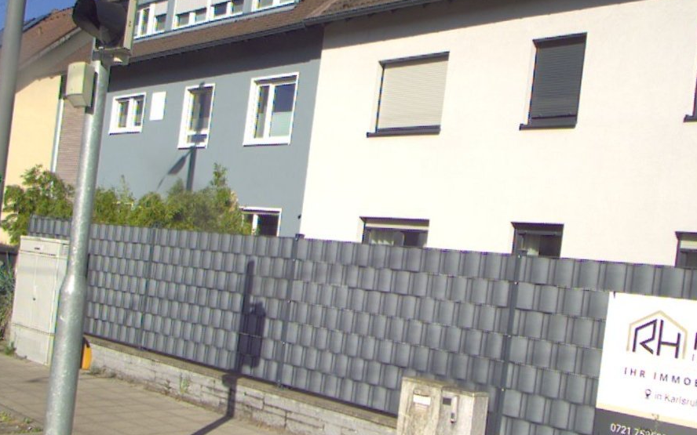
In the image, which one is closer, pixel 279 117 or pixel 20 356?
pixel 20 356

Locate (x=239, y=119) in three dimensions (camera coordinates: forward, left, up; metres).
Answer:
(18.24, 2.50, 2.16)

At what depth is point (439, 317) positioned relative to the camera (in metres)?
6.41

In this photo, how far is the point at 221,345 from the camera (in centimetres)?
824

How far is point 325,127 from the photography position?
16.0m

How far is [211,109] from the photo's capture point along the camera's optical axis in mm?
18998

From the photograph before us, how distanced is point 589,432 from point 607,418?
0.16 m

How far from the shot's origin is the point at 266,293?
25.6 feet

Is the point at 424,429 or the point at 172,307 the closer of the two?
the point at 424,429

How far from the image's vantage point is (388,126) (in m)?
15.1

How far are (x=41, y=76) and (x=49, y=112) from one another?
247 inches

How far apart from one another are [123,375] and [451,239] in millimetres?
6281

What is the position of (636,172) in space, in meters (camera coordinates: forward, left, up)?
(11.33, -4.21, 0.63)

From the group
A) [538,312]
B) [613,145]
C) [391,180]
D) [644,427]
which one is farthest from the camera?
[391,180]

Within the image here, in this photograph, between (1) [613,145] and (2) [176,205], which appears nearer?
(1) [613,145]

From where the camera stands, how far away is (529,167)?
1257 cm

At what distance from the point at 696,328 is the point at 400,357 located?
244 cm

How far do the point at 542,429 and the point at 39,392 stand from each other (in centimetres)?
543

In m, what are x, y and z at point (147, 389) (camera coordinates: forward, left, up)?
(8.93, 2.34, -1.94)

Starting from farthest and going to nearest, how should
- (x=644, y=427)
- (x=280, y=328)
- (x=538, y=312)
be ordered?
(x=280, y=328) > (x=538, y=312) > (x=644, y=427)

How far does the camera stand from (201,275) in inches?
340

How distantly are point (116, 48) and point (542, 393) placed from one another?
12.0 feet

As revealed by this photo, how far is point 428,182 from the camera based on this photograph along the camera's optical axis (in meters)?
14.0
